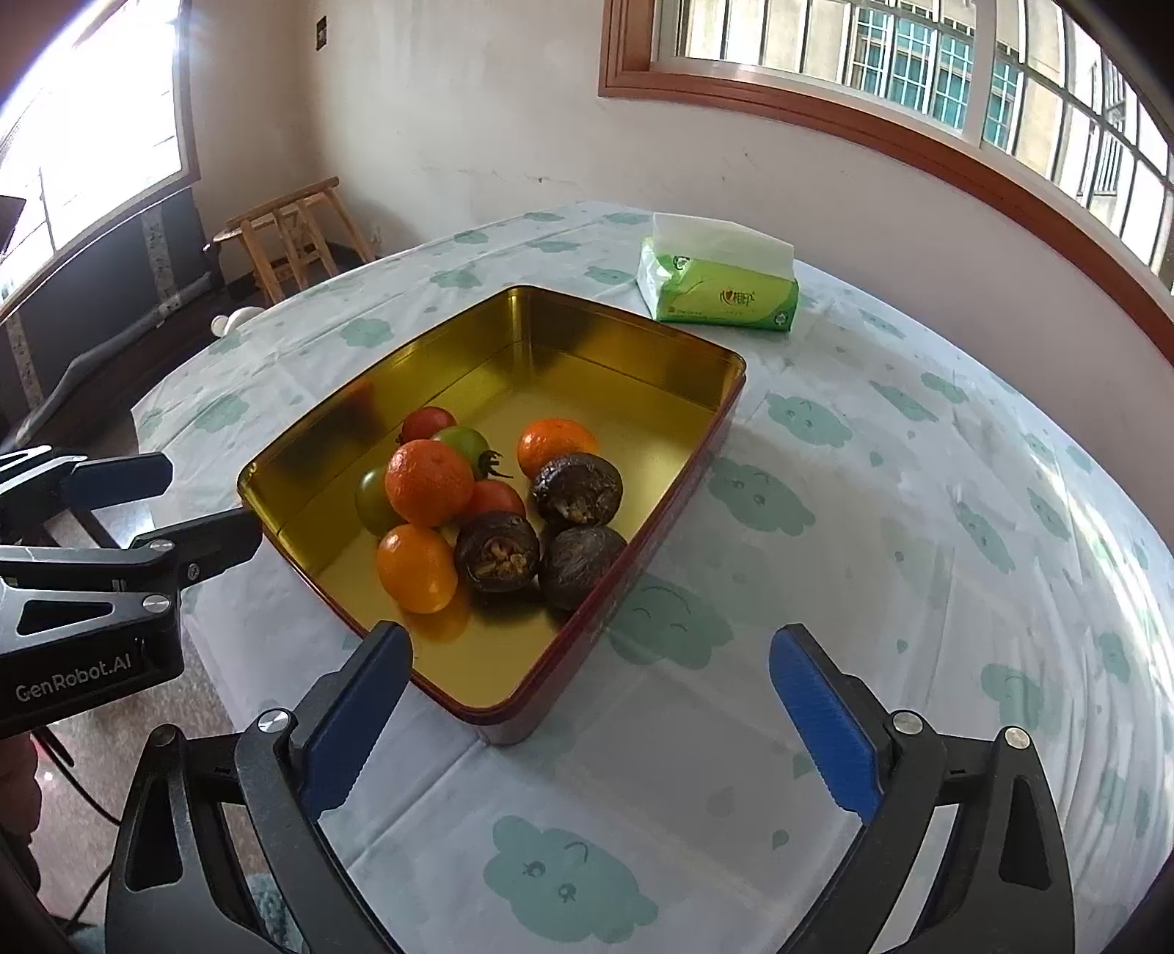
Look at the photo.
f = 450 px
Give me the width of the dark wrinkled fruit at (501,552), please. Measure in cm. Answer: 3.5 cm
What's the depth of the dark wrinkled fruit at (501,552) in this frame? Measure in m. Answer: 0.173 m
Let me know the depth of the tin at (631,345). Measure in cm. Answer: 28.4 cm
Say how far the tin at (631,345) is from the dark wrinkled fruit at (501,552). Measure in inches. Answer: 6.9 in
